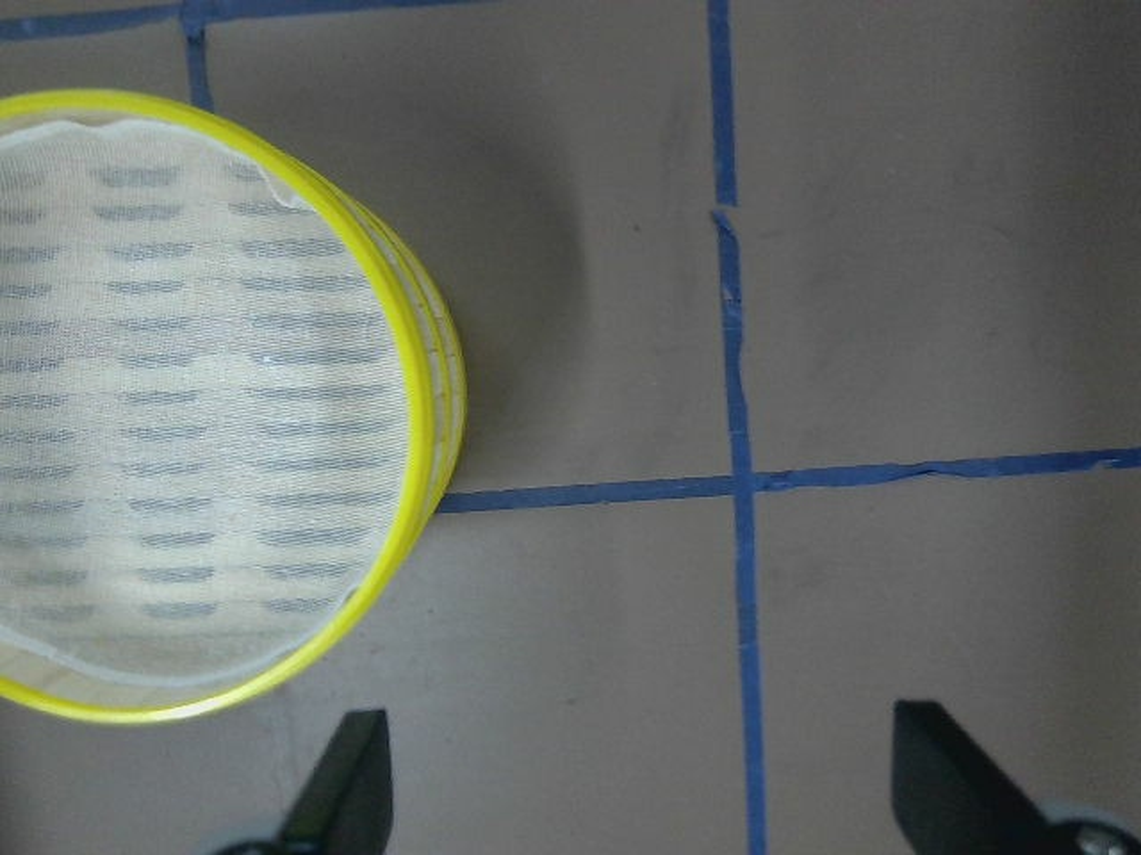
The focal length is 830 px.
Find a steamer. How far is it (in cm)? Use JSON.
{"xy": [180, 412], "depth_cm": 32.2}
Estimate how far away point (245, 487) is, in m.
0.326
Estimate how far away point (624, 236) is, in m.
0.393
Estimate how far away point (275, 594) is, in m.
0.331
